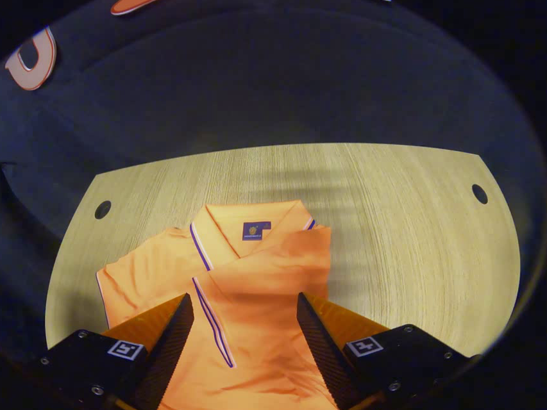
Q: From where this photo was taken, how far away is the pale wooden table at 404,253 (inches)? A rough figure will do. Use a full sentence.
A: The pale wooden table at 404,253 sits 9 in from the camera.
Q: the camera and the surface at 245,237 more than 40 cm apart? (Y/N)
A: N.
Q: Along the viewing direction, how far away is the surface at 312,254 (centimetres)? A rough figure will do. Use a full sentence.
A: The z-distance from the camera to the surface at 312,254 is 25 cm.
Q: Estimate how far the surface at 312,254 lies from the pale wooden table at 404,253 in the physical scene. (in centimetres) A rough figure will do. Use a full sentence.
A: The real-world distance between the pale wooden table at 404,253 and the surface at 312,254 is approximately 14 cm.
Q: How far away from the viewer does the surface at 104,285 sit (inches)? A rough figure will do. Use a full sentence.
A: From where the picture was taken, the surface at 104,285 is about 9 in away.
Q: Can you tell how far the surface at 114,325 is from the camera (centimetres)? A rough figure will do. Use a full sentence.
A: Looking through the camera, the surface at 114,325 is about 19 cm away.
